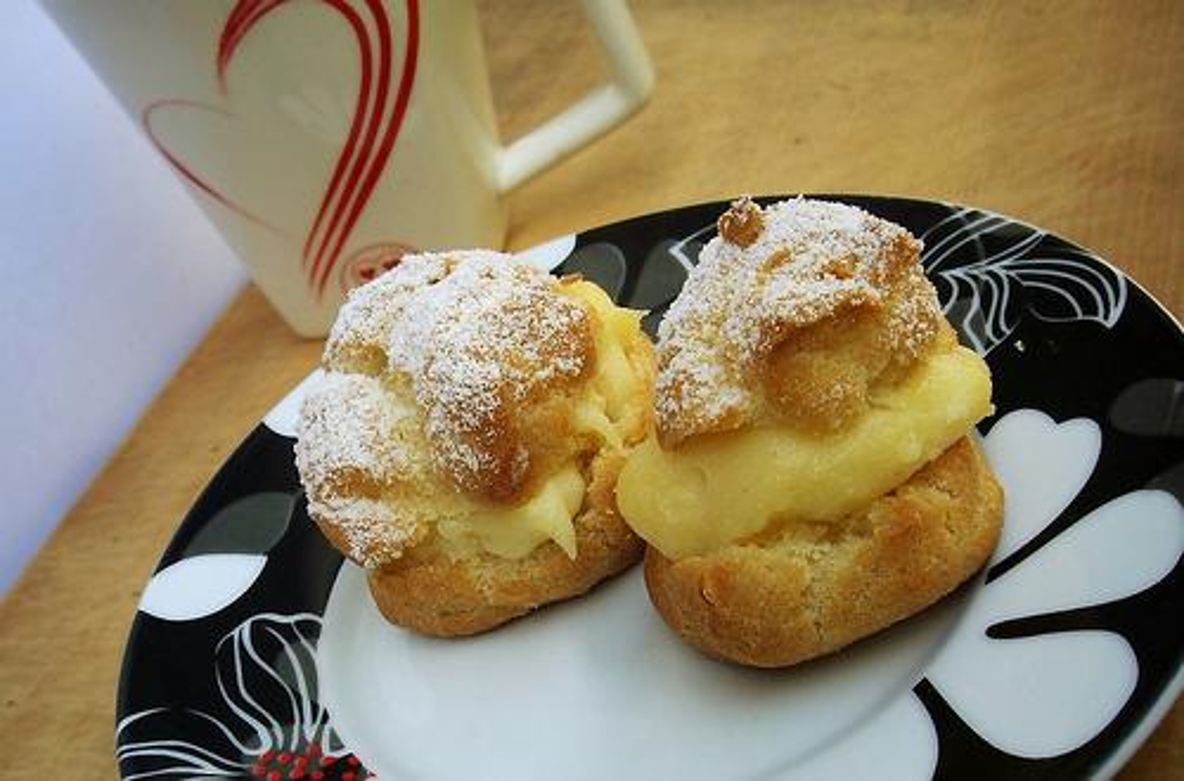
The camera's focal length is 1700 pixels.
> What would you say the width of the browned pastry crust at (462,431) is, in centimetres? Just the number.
5.7
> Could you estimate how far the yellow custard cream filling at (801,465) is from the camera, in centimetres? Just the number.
25.4
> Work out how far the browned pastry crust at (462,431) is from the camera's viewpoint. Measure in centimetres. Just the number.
27.9
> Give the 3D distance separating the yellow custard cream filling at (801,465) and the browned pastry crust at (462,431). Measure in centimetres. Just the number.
5.8
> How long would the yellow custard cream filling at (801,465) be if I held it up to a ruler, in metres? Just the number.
0.057
